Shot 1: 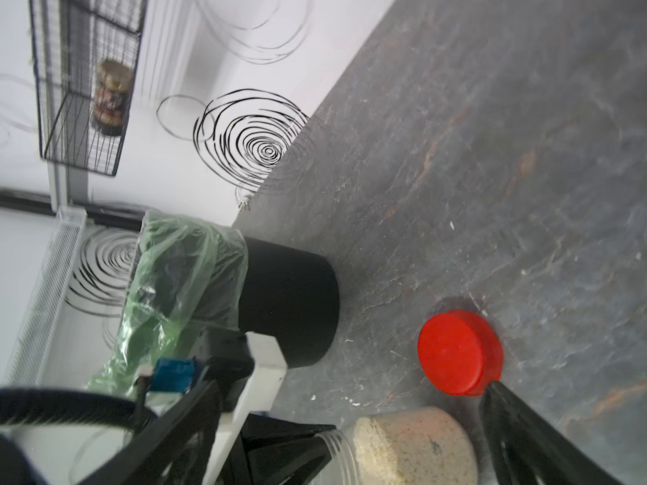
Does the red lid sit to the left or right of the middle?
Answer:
right
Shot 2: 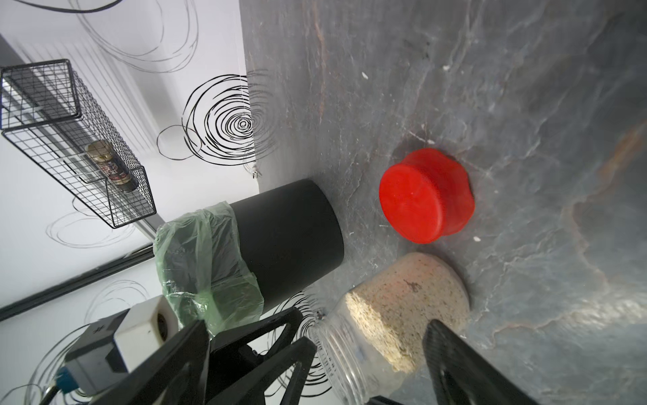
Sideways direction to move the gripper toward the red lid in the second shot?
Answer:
right
